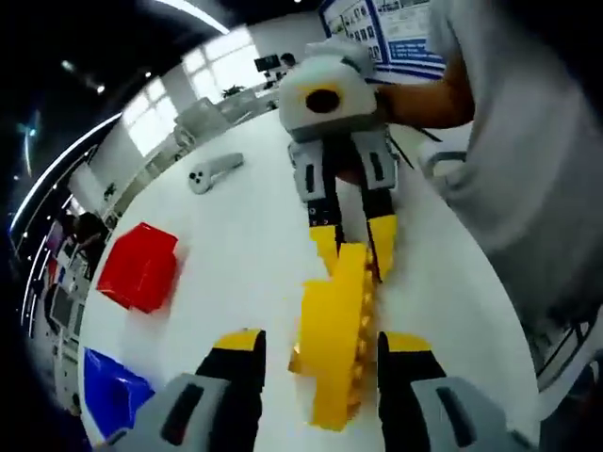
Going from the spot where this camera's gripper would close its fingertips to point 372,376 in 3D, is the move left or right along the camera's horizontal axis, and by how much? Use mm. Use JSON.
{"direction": "right", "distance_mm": 42}

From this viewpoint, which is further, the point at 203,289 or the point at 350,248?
the point at 203,289

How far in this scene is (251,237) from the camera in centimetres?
22.7

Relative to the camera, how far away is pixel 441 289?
0.131 m

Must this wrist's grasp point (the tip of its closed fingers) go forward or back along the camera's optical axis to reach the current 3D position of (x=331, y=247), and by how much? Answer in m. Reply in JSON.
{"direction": "forward", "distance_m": 0.021}

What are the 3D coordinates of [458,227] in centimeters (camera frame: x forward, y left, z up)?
(15.7, -13.9, 1.6)

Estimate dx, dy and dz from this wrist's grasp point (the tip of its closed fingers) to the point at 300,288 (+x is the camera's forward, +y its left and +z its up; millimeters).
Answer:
(45, 11, 11)

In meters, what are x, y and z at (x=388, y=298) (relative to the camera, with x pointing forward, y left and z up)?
(0.142, -0.056, -0.043)

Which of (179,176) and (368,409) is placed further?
(179,176)

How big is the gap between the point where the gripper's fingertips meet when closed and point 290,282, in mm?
58

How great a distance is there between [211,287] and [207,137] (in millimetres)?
1624

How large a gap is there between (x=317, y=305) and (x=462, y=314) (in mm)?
111

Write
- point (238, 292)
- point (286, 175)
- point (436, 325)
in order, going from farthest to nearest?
point (286, 175), point (238, 292), point (436, 325)

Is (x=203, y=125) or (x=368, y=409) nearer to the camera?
(x=368, y=409)

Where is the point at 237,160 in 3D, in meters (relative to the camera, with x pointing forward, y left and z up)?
(0.370, 0.163, 0.174)

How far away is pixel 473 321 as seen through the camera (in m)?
0.106

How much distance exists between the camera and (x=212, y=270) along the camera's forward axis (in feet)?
0.705

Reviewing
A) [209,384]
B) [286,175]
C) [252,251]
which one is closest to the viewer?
[209,384]

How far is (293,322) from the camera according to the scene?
0.152 meters

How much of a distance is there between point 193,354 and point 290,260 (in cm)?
14.7

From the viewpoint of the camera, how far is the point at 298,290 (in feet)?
0.555

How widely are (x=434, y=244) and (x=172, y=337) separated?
29.8 centimetres

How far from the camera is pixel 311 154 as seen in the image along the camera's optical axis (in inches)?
6.27

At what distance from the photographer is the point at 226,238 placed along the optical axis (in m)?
0.241

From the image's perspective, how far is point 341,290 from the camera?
12.3 cm

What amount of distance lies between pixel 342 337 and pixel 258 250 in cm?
13.9

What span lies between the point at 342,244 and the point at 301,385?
111 mm
